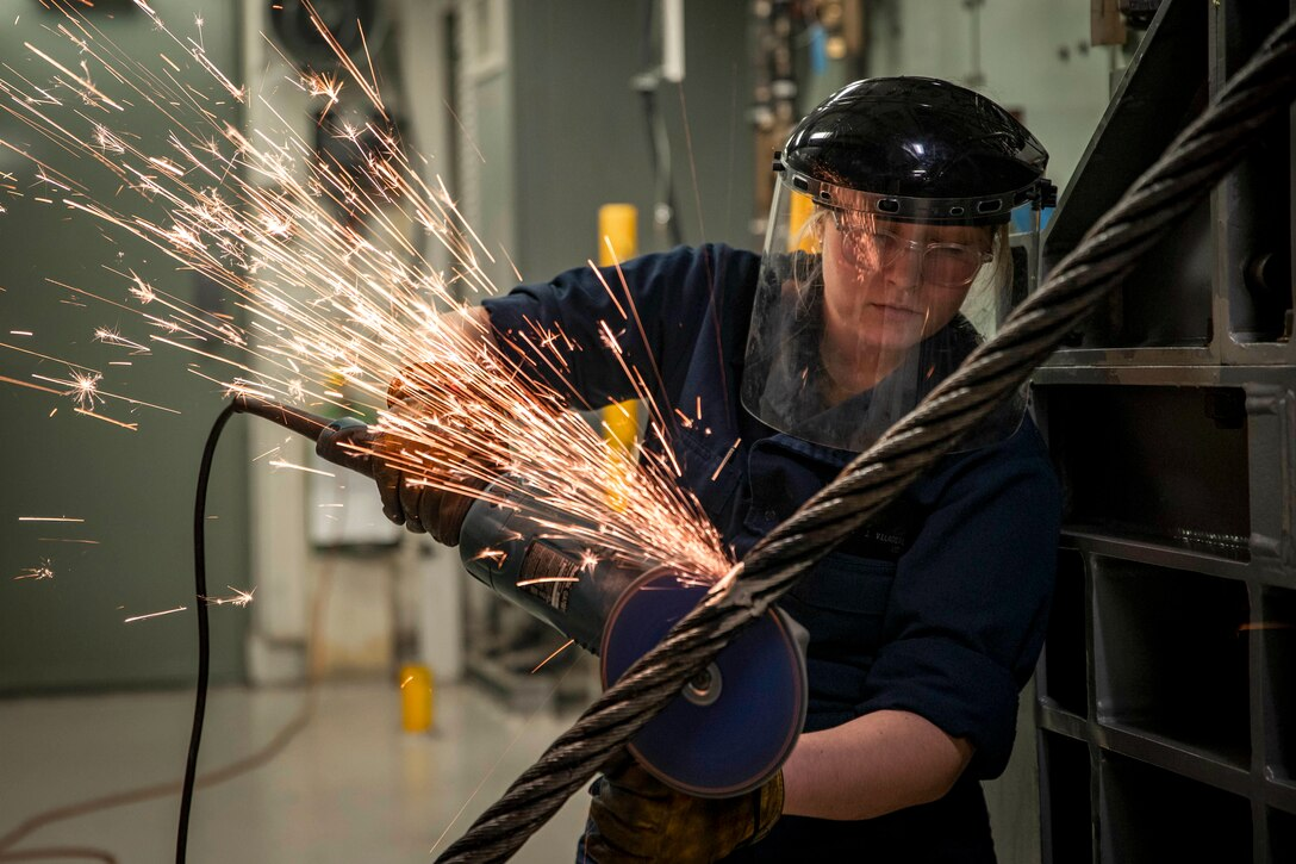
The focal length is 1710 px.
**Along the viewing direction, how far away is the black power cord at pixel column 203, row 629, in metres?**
1.75

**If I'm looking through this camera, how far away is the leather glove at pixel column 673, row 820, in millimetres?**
1387

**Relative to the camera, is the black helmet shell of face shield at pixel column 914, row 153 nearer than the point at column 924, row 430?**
Nope.

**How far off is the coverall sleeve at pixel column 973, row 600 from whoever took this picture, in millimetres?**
1557

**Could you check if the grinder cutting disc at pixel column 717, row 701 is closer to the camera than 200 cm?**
Yep.

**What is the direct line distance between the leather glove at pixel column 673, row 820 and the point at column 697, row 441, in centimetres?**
50

